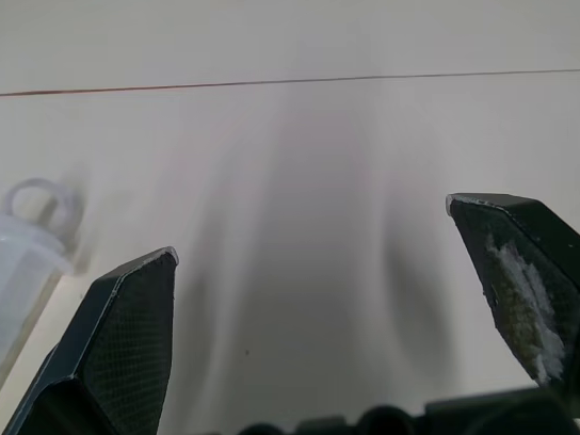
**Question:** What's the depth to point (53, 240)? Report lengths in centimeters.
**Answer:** 16.0 cm

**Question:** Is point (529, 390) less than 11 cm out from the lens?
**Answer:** yes

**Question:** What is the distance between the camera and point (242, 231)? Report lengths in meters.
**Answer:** 0.164 m

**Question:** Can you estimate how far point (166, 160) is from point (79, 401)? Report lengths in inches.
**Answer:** 5.5 in

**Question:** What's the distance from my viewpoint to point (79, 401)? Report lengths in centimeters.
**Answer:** 5.9 cm

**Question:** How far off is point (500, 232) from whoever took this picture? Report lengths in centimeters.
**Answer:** 7.8 cm

